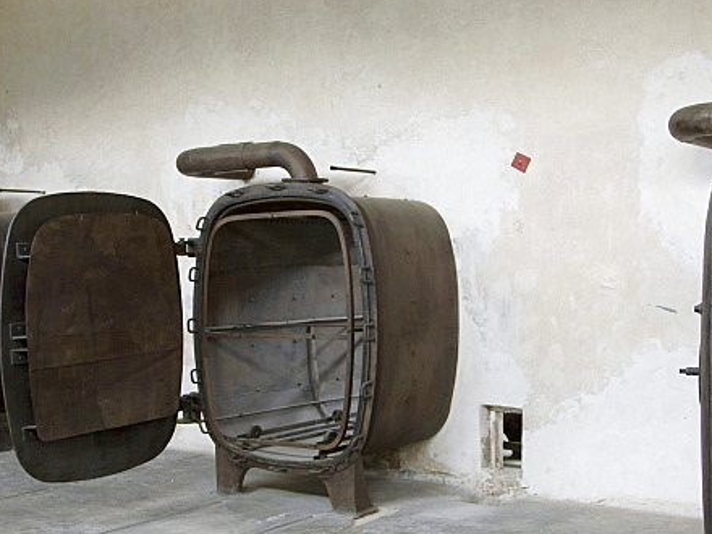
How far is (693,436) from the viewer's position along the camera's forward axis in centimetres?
434

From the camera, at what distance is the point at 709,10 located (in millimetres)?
4340

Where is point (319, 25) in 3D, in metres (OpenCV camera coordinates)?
(-0.19, -1.29, 5.66)

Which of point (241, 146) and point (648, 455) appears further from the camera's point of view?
point (241, 146)

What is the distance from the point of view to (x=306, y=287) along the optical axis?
18.9 feet

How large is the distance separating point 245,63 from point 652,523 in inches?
134

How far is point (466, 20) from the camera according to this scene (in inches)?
200

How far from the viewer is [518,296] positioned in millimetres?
4939

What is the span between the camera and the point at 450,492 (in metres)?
5.01

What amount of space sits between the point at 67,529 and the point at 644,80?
316cm

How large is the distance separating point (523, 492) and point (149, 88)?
3403mm

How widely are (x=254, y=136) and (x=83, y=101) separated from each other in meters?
1.55

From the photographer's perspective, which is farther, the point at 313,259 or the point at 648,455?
the point at 313,259

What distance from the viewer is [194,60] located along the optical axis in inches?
247

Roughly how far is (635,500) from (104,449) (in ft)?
7.79

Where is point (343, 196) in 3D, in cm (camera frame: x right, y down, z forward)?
(-5, -30, 454)

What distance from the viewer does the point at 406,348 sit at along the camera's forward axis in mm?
4715

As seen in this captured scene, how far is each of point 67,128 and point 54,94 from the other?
0.26 meters

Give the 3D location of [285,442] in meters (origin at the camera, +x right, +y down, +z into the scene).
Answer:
(-0.34, 0.85, 5.01)

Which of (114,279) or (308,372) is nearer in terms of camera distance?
(114,279)

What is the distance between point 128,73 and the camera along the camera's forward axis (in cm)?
663
